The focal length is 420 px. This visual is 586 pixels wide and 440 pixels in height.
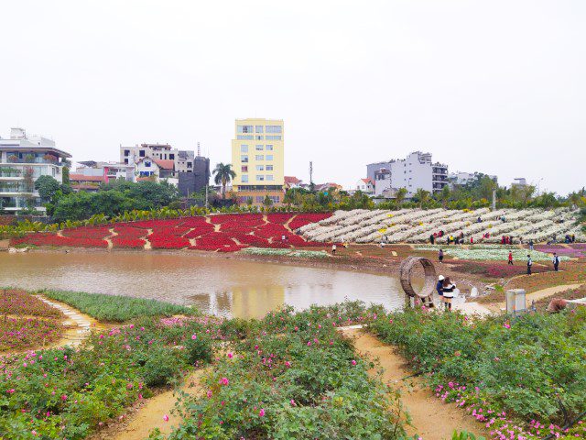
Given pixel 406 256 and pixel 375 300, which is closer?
pixel 375 300

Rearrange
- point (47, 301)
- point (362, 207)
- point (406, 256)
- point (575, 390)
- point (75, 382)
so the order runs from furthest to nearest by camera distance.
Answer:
point (362, 207)
point (406, 256)
point (47, 301)
point (75, 382)
point (575, 390)

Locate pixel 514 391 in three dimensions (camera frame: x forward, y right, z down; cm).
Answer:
(610, 320, 249)

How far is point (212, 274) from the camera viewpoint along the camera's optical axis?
1208 inches

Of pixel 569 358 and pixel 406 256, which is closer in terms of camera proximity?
pixel 569 358

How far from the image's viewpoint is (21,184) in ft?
231

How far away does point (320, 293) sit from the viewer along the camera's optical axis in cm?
2369

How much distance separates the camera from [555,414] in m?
6.02

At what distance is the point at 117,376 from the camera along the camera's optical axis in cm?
826

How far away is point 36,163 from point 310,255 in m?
57.8

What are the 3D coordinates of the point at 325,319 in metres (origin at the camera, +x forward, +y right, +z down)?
(12.09, 0.93, 2.85)

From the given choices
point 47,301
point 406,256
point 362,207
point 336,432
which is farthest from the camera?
point 362,207

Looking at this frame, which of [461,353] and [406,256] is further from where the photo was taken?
[406,256]

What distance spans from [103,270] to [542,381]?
3212cm

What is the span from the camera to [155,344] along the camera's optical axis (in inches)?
395

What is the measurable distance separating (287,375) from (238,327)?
5.23 m

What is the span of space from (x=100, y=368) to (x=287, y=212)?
191ft

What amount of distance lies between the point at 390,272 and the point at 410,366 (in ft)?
73.9

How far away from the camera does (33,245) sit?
4900 cm

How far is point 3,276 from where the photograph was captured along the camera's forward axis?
29.4 m

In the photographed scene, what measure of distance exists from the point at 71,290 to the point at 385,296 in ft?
57.0

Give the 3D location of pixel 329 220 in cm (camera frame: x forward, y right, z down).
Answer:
(5809, 499, 6)

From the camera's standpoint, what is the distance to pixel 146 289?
2462 cm
